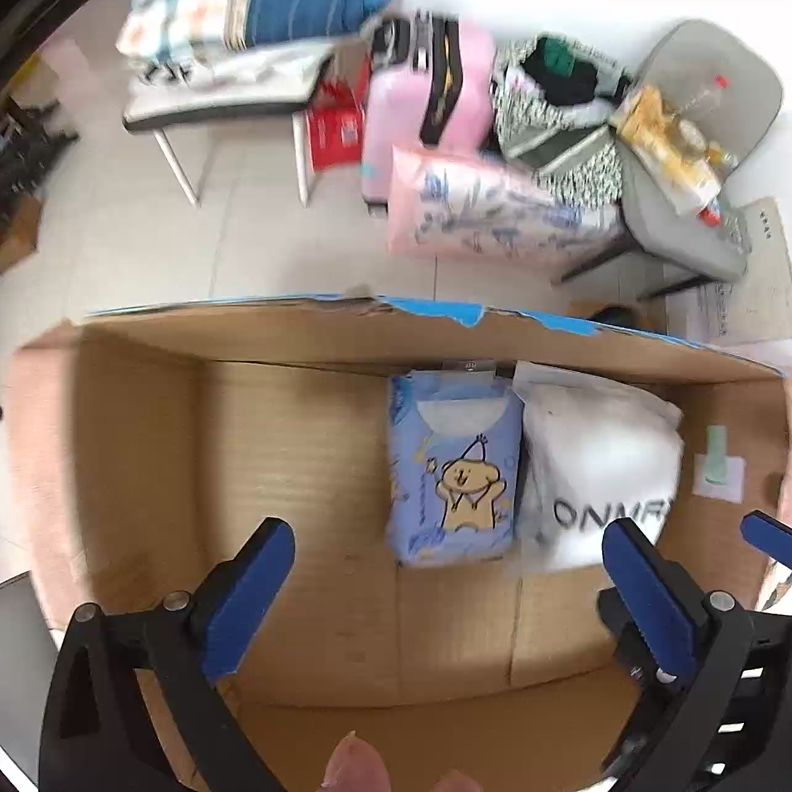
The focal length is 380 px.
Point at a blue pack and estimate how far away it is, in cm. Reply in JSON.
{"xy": [455, 426], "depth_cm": 18.7}
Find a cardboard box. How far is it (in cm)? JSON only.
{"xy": [161, 431], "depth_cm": 13.5}
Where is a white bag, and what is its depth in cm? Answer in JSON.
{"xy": [603, 442], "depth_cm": 17.7}
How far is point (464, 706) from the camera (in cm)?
20.6
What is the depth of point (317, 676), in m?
0.196
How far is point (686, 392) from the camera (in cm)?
23.0
